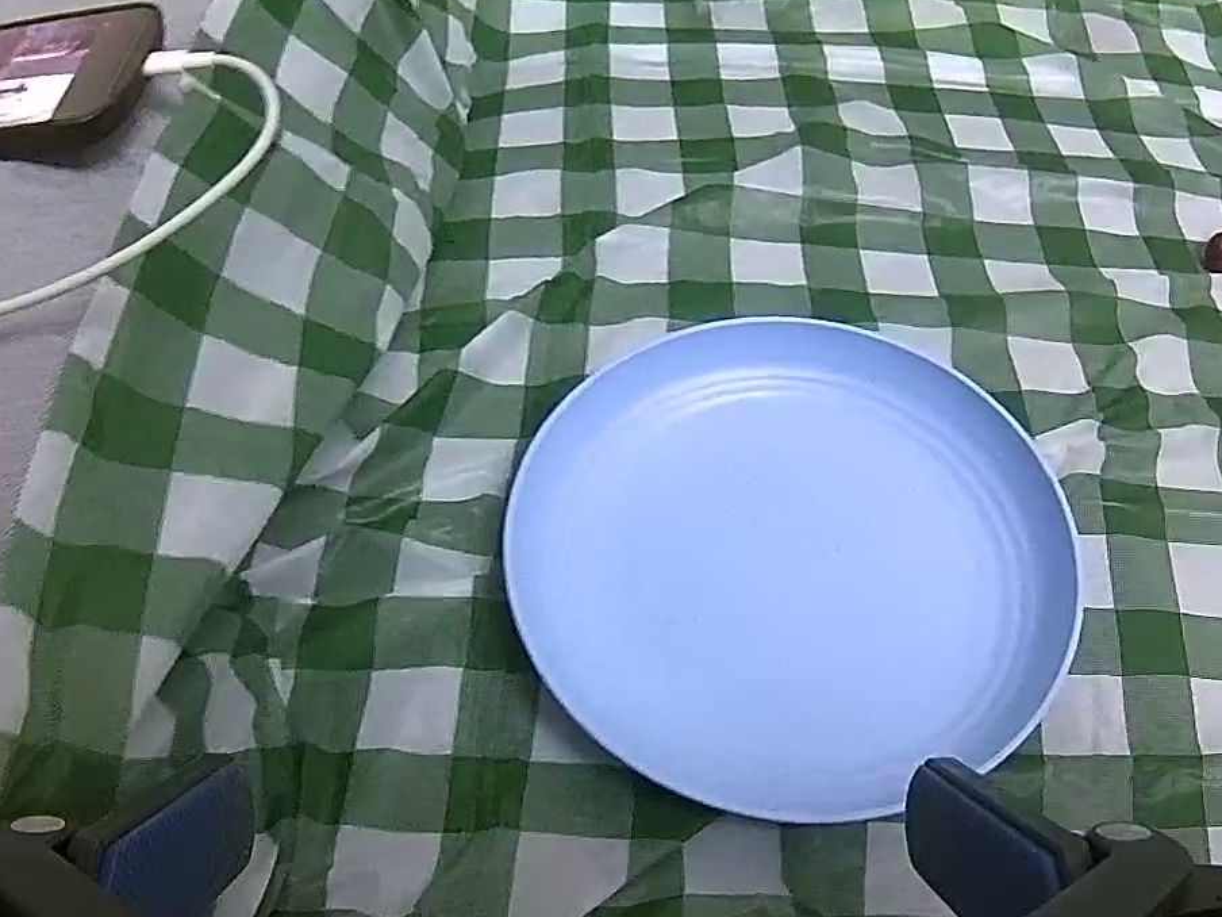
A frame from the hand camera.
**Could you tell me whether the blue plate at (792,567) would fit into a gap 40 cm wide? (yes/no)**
yes

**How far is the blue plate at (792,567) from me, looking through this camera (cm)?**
34.7 cm

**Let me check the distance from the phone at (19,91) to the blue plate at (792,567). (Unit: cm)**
31.1 cm

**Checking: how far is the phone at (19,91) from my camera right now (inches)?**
10.6 in

